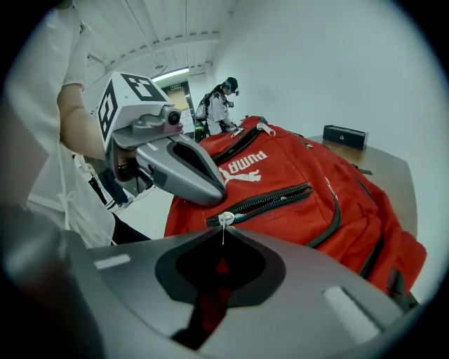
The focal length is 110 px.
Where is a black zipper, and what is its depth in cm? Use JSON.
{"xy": [270, 200], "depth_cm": 11.2}
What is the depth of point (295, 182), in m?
0.12
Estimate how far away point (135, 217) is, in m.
1.52
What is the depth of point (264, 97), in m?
1.14
